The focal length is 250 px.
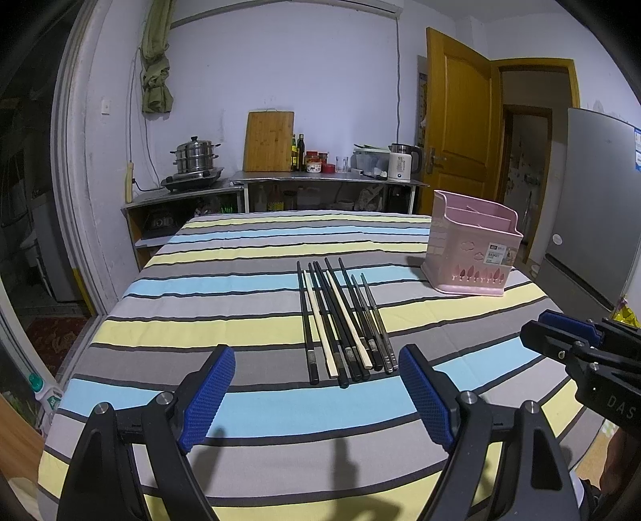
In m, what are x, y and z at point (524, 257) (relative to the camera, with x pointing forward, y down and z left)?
(2.309, -0.284, -2.644)

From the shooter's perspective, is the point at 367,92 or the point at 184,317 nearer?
the point at 184,317

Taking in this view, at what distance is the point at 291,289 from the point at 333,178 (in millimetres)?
1149

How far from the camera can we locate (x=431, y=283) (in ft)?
1.181

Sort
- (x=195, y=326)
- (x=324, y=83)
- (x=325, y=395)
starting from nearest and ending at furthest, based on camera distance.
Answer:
1. (x=325, y=395)
2. (x=195, y=326)
3. (x=324, y=83)

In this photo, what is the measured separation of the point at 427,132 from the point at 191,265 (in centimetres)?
164.0

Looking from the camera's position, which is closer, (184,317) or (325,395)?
(325,395)

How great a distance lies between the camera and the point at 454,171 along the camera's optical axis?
1.465 metres

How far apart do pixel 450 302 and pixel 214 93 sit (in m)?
1.822

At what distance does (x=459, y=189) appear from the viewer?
1.548 metres

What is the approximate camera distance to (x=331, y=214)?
66.3 centimetres

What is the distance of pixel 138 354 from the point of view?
0.209 meters

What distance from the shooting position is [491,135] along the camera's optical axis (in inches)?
53.00

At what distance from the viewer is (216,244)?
46.1cm

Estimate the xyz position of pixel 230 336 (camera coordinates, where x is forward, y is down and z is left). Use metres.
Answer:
(0.252, 0.062, 0.095)

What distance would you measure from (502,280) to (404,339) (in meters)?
0.231

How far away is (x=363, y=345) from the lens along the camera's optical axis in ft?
0.790

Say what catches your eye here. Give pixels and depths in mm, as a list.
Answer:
- steel counter [332, 177]: 1350 mm
- steamer pot [196, 156]: 1155 mm
